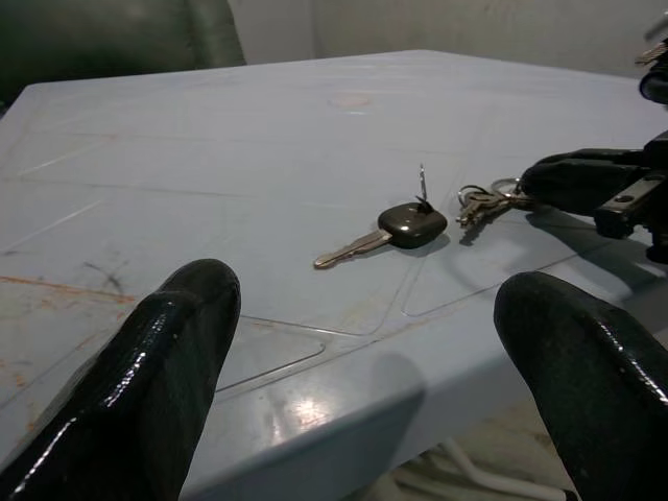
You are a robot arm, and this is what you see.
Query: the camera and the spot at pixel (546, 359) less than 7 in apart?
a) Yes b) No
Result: a
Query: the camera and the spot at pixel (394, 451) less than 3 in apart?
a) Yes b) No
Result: b
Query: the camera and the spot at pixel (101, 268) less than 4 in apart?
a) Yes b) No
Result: b
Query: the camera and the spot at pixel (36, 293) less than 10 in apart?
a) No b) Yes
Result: b
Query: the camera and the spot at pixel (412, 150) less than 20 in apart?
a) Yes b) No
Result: a
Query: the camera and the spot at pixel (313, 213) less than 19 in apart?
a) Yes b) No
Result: a
